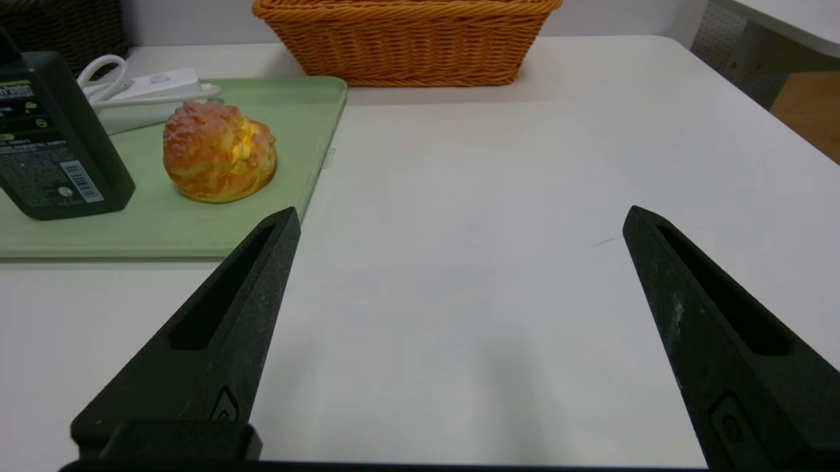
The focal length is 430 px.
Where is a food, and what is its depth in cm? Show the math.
Pixel: (220, 155)
Endpoints: (220, 103), (220, 202)
Size in pixels = 202 - 103 = 99 px
Physical size ≈ 6.9 cm
Distance from the camera = focal length · physical size / size in pixels = 430 · 6.9 / 99 = 30.0 cm
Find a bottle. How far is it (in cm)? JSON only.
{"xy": [65, 179], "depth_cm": 27.8}
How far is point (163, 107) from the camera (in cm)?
39.2
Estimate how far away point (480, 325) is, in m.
0.22
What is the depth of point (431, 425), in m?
0.19
